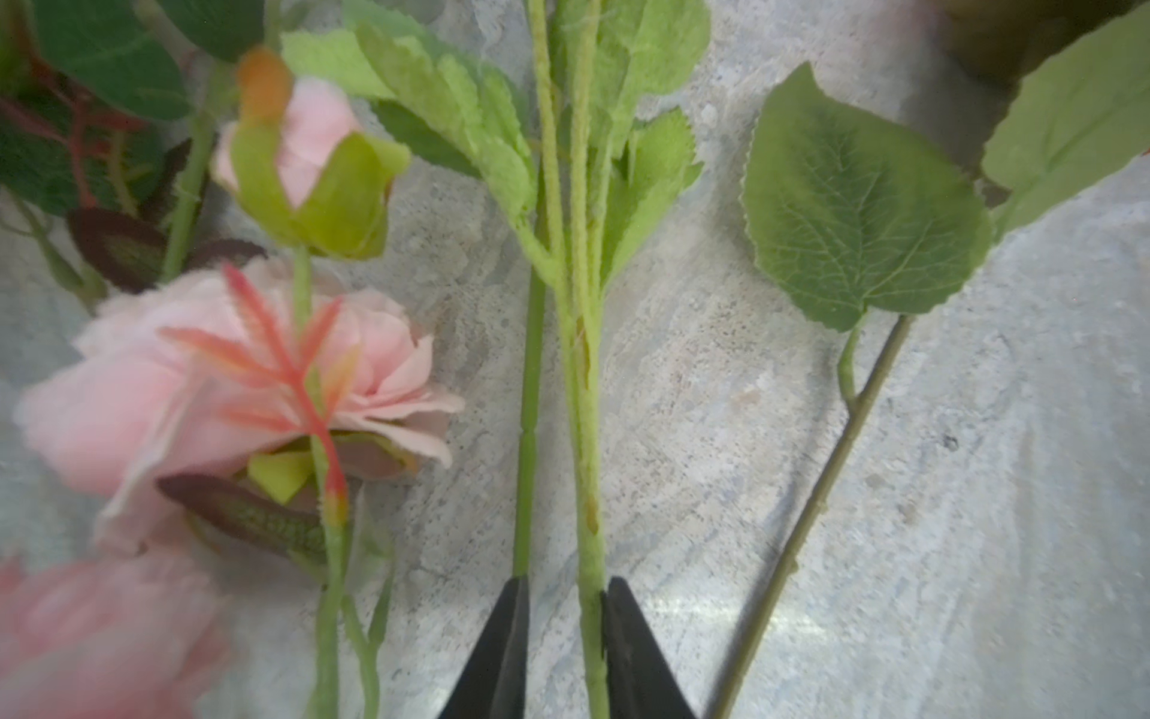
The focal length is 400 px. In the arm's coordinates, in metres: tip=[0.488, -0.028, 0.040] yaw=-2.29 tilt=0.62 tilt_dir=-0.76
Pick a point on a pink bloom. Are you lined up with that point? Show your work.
Pink bloom: at (114, 645)
Where the gripper would land if lowered vertically: (559, 566)
Offset right in the image ~ -0.068 m
Offset up in the image ~ 0.007 m (measured in the arm's xy plane; from this camera angle, the point appears below the landing spot)
Image right, in the arm's axes = (cos(yaw), sin(yaw)) = (cos(-2.29), sin(-2.29)) = (-0.659, -0.752)
Image up, in the arm's axes = (-sin(yaw), cos(yaw)) = (0.752, -0.659)
Move = offset right * image right + offset up * image up = -0.068 * (-0.659, -0.752) + 0.007 * (0.752, -0.659) = (0.050, 0.047) m
New position = tip + move = (0.488, -0.028) + (0.050, 0.047) = (0.538, 0.019) m
Distance to move = sqrt(0.050**2 + 0.047**2) = 0.069 m
Lined up (within 0.02 m)? 0.069 >= 0.02, so no
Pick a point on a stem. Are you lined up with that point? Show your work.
Stem: at (788, 560)
Where the gripper would land if lowered vertically: (559, 566)
Offset right in the image ~ 0.068 m
Offset up in the image ~ 0.001 m
Image right, in the arm's axes = (cos(yaw), sin(yaw)) = (cos(-2.29), sin(-2.29)) = (-0.659, -0.752)
Image up, in the arm's axes = (-sin(yaw), cos(yaw)) = (0.752, -0.659)
Move = offset right * image right + offset up * image up = 0.068 * (-0.659, -0.752) + 0.001 * (0.752, -0.659) = (-0.044, -0.052) m
New position = tip + move = (0.488, -0.028) + (-0.044, -0.052) = (0.444, -0.080) m
Distance to move = sqrt((-0.044)**2 + (-0.052)**2) = 0.068 m
Lined up (within 0.02 m)? 0.068 >= 0.02, so no
